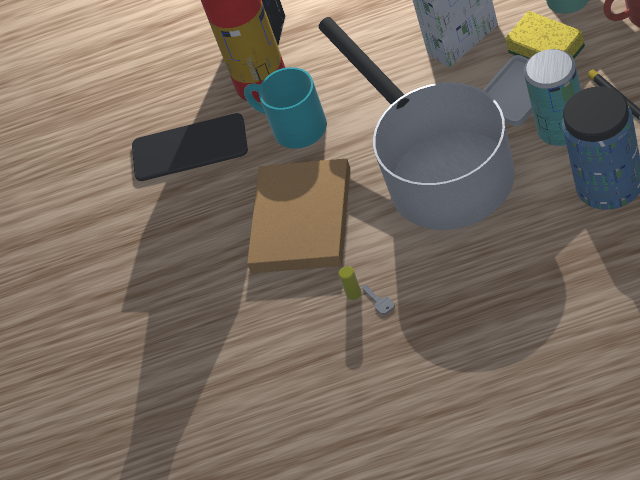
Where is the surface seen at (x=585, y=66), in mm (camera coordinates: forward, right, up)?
(2886, 354, 231)

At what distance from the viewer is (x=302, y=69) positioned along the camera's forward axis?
9.478ft

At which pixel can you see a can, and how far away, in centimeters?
(551, 91), 272.3 centimeters

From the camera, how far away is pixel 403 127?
282.9 cm

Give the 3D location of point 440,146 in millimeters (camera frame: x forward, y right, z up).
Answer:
(2853, 159, 123)

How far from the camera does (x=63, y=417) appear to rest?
272.6 cm

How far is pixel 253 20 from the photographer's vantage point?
9.426ft

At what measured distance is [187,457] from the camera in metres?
2.64

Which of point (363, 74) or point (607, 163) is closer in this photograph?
point (607, 163)

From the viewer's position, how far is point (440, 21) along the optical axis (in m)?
2.88

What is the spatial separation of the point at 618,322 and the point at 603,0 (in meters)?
0.54

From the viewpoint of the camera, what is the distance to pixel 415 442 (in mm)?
2582

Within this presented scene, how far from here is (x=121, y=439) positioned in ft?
8.80

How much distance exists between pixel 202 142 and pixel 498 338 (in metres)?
0.55

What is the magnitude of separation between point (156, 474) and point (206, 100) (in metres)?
0.61

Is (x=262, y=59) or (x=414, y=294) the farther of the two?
(x=262, y=59)

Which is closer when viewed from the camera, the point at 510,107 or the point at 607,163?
the point at 607,163

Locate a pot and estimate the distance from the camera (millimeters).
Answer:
(436, 146), 2854 millimeters

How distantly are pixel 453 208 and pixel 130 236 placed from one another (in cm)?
44.9
